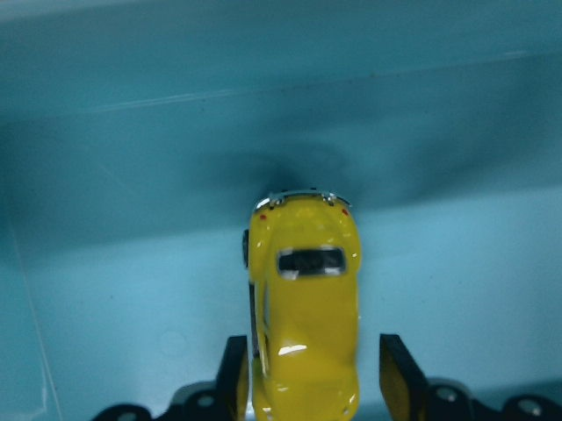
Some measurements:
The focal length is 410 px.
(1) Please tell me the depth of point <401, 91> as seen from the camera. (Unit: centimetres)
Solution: 17.7
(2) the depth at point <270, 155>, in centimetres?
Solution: 18.1
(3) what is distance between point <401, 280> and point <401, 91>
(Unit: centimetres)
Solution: 8.7
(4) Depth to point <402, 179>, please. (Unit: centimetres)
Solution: 18.4
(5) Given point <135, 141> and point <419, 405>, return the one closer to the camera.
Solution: point <419, 405>
